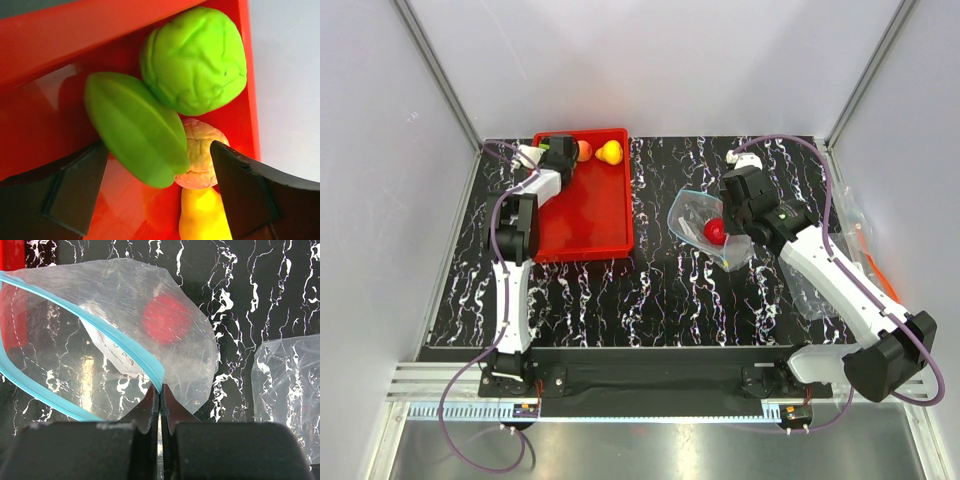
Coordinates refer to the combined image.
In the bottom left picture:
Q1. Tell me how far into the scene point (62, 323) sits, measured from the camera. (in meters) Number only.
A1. 0.348

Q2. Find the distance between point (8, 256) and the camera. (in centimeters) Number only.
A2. 29.1

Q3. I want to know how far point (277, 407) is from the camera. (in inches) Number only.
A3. 14.3

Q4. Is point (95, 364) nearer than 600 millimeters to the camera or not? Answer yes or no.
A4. yes

